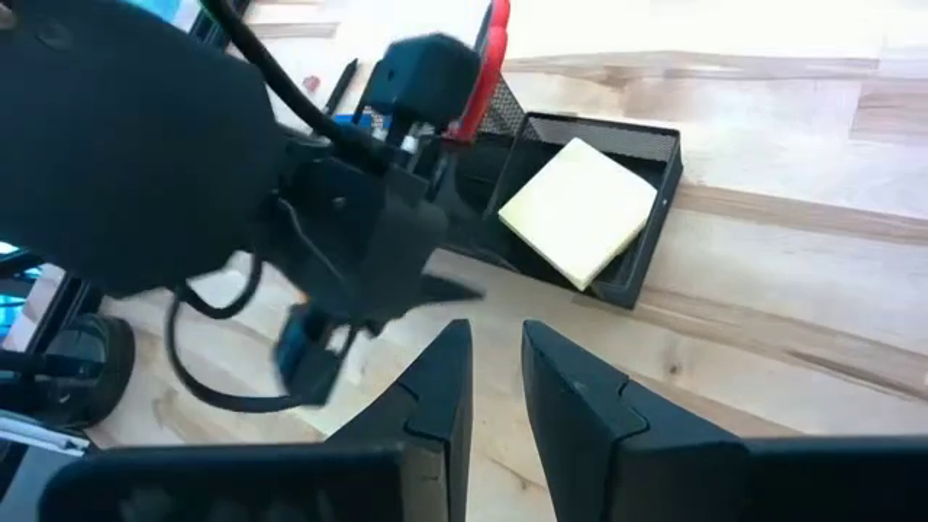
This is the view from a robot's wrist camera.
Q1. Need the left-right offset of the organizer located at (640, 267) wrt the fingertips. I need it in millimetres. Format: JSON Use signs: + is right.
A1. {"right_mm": 103}

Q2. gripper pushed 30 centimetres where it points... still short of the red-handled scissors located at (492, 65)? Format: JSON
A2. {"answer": false}

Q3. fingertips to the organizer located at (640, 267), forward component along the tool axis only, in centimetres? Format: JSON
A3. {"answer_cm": 18.4}

